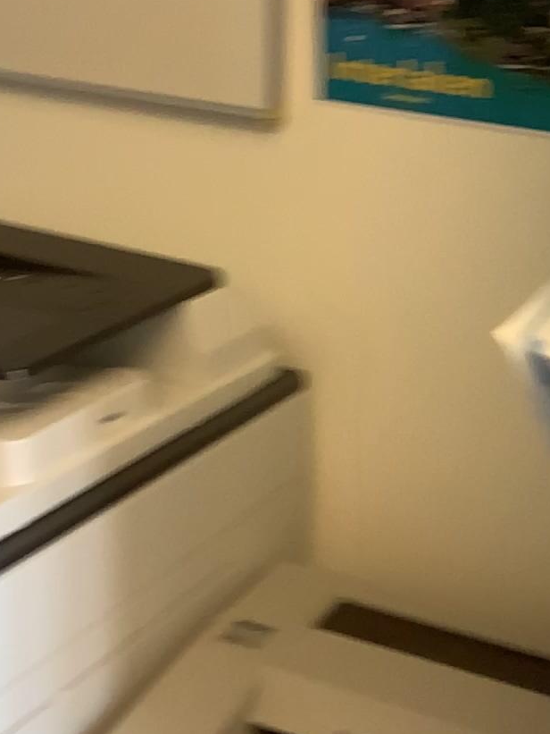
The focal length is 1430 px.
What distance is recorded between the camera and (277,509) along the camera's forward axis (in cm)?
145

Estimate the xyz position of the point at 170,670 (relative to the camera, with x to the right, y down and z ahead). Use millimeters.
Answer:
(-87, 257, 1289)

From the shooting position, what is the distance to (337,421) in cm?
150

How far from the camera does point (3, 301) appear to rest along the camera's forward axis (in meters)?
1.38

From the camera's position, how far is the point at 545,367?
3.25 feet

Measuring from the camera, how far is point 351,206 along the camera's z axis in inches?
56.1

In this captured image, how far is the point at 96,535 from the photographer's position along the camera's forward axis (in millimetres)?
1204

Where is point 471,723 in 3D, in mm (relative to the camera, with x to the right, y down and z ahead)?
(154, 274, 1144)

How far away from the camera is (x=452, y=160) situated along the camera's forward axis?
134 cm

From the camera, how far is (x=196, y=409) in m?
1.31

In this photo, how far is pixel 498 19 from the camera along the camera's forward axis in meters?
1.27

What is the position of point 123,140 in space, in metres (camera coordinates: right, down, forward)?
(-0.17, -0.25, 1.56)
